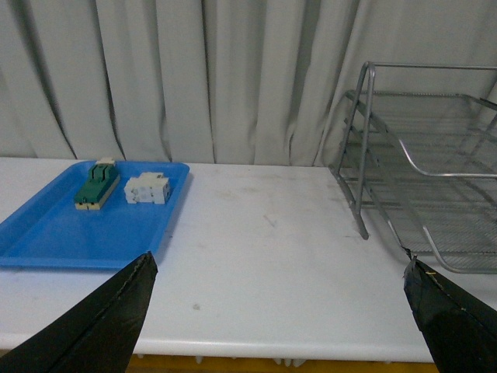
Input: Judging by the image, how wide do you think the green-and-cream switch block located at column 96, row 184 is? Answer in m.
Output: 0.053m
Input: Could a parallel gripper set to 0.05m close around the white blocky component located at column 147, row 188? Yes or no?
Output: No
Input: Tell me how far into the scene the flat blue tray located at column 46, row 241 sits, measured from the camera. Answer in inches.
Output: 20.0in
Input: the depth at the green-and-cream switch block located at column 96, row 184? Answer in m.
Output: 0.612m
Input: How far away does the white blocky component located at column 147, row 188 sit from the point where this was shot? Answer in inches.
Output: 23.4in
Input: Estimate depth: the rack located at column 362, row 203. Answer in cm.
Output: 60.9cm
